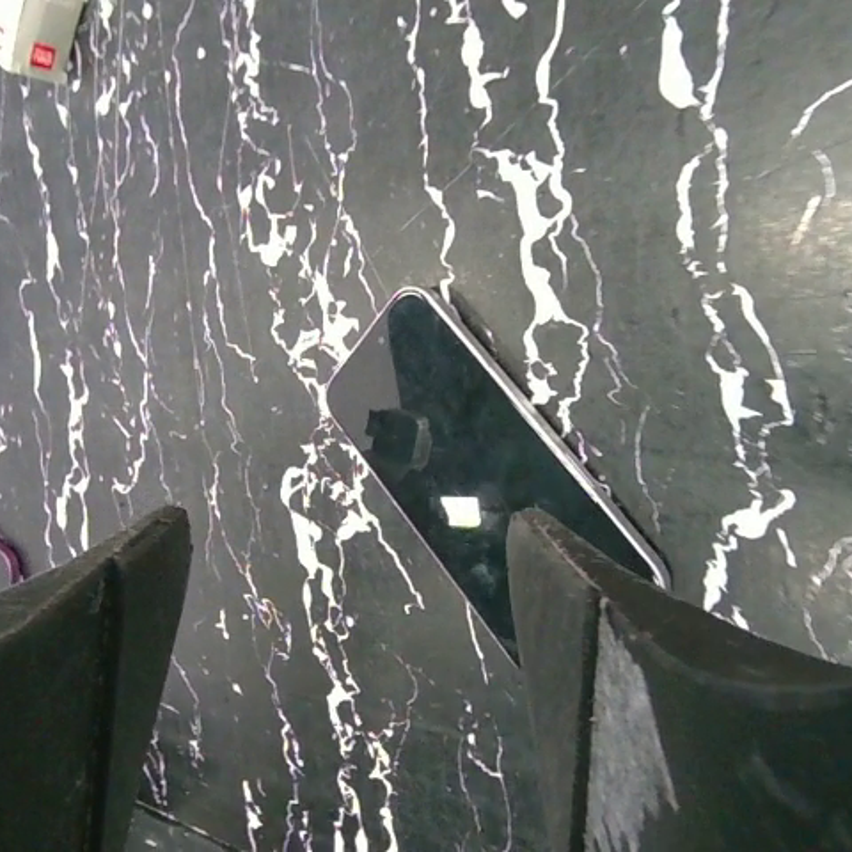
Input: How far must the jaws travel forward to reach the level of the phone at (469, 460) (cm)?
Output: 9.2 cm
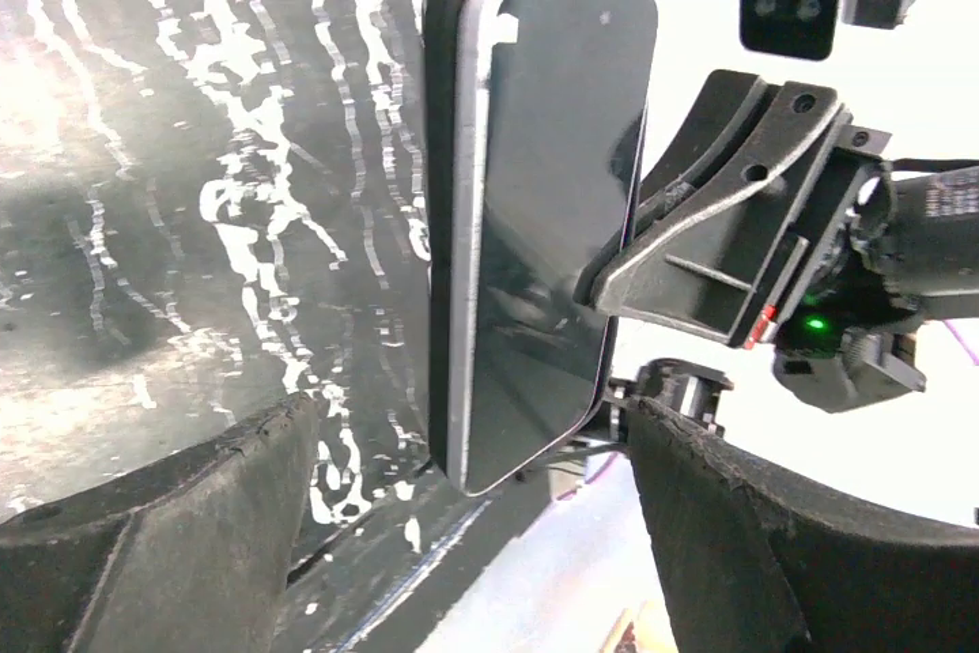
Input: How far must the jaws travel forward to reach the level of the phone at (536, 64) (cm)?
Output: 5.1 cm
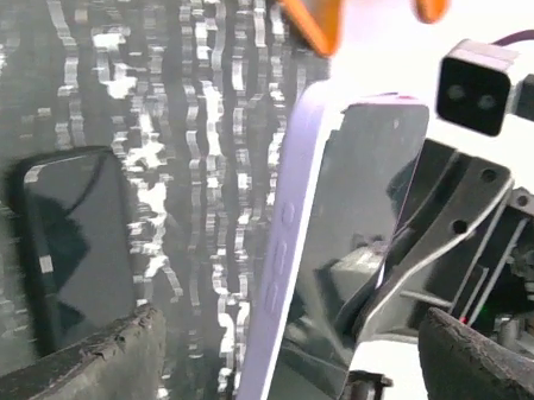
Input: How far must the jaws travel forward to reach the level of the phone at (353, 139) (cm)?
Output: 4.0 cm
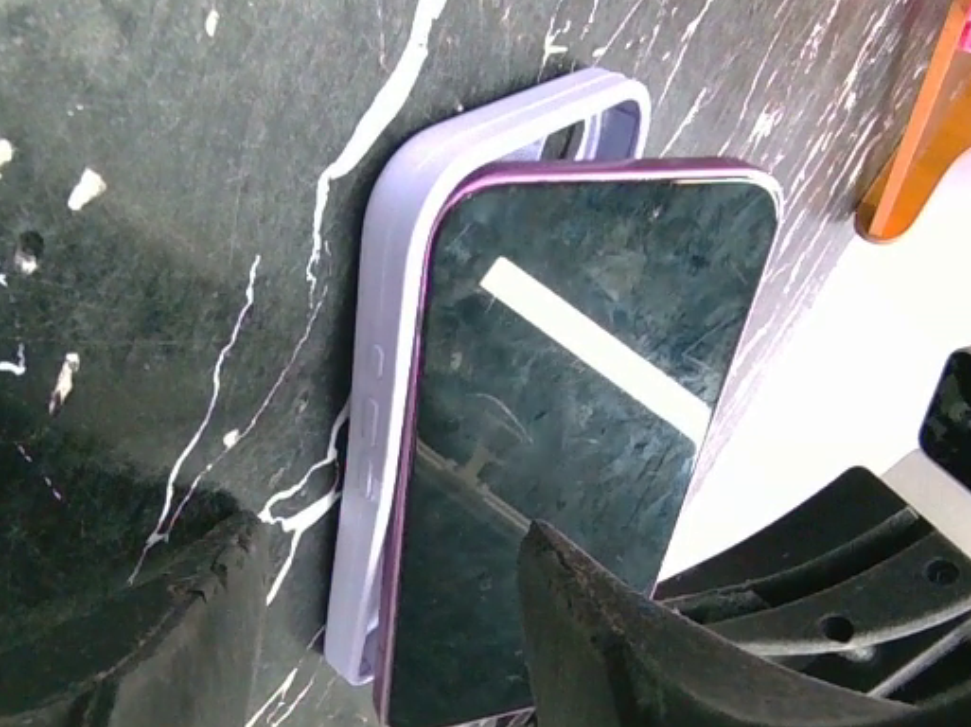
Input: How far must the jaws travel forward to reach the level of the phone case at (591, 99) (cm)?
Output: 5.8 cm
